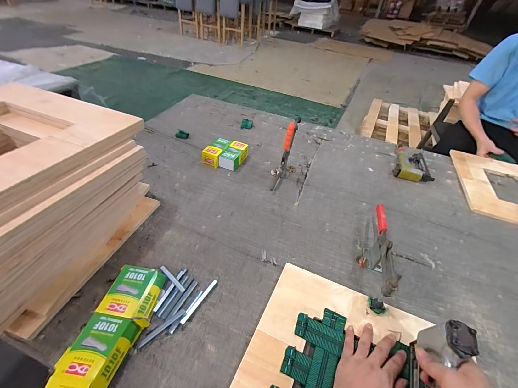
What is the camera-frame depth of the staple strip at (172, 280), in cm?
58.1
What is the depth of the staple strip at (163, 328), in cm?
50.3
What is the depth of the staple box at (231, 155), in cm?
94.3
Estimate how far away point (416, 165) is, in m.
1.00
